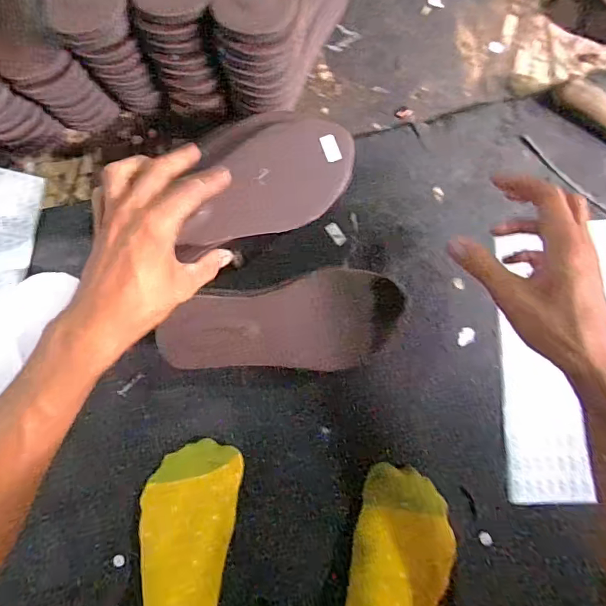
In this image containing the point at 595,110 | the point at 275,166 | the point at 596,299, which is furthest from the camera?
the point at 595,110

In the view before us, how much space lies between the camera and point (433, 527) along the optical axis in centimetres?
52.7

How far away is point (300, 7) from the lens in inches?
14.64

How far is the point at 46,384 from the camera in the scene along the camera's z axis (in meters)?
0.30

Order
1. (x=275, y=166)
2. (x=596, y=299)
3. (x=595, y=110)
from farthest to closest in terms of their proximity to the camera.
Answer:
(x=595, y=110) → (x=275, y=166) → (x=596, y=299)

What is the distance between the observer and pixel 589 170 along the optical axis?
1.666 feet

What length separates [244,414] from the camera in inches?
20.87

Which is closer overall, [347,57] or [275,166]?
[275,166]

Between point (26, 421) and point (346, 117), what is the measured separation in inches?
17.11

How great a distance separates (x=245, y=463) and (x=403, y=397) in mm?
186

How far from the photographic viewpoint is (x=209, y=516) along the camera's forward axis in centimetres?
49.1

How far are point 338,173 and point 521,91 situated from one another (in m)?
0.25

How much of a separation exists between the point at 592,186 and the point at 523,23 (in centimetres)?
20.0

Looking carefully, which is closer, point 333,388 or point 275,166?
point 275,166

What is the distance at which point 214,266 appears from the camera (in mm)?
391

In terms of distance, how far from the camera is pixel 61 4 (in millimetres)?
342

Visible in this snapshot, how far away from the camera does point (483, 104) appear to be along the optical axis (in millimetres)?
505

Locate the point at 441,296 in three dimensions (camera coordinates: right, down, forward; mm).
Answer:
(147, -13, 521)

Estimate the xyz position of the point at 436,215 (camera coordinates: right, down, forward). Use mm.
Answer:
(144, -100, 508)

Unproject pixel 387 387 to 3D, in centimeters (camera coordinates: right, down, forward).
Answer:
(8.8, 8.6, 53.4)

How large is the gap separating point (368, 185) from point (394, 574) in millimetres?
391

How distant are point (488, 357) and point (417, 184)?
200 millimetres

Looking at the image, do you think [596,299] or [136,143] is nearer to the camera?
[596,299]
